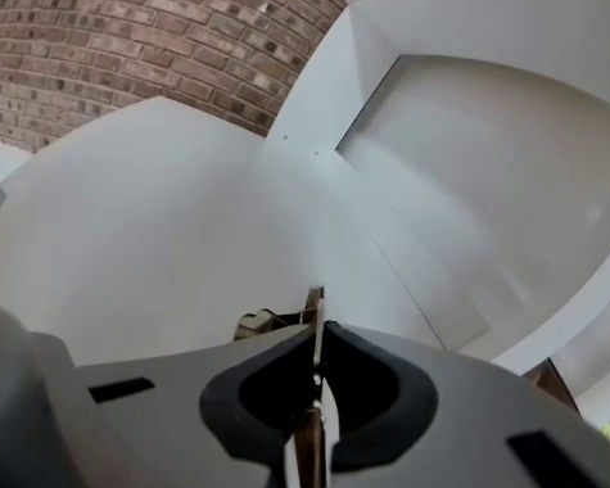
In this picture, how far from the camera is the spot at pixel column 356, row 343, in cm?
=> 8.2
What is the depth value of the spot at pixel column 352, row 108, in cm?
=> 54.4
Camera distance of the spot at pixel column 198, row 131, in cm?
=> 36.3
I'd like the distance from the camera to the spot at pixel column 430, row 108. In cm, please.
=> 40.2
Depth to the spot at pixel column 419, row 307, please. In cm, please.
=> 29.0
Please report the distance between the lens and the spot at pixel column 222, row 104. In cm, please.
=> 56.1
